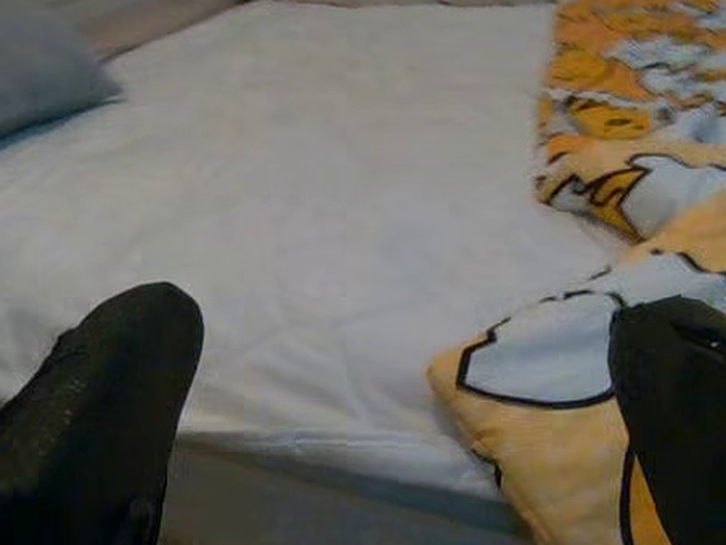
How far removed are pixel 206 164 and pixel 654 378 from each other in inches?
26.67

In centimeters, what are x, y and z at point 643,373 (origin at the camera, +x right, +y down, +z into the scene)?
(3.8, 1.4, 9.0)

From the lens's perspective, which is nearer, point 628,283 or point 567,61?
point 628,283

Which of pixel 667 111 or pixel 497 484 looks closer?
pixel 497 484

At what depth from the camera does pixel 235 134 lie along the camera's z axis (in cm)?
78.9

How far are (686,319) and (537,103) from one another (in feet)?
2.501

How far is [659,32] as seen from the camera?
1.017 metres

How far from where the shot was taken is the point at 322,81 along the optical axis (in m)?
0.940

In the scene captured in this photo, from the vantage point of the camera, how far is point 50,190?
685 millimetres

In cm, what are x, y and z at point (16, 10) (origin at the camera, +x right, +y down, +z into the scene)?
(-43.2, -32.7, 81.6)

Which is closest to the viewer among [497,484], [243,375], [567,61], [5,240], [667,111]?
[497,484]

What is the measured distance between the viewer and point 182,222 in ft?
1.998

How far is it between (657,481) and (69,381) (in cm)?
7.3

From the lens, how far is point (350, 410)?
421 mm

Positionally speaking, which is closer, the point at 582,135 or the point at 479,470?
the point at 479,470

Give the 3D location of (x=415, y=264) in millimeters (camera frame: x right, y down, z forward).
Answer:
(40, -6, 521)

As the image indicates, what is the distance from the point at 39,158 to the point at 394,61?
516 mm

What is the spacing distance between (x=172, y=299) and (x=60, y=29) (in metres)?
0.897

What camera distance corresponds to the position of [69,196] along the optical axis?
26.29 inches

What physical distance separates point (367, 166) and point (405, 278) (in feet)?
0.697

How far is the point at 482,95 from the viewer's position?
83.9cm

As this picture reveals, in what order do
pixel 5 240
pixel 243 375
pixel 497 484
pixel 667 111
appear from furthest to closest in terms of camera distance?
pixel 667 111
pixel 5 240
pixel 243 375
pixel 497 484

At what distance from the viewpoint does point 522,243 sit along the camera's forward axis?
53.2 cm
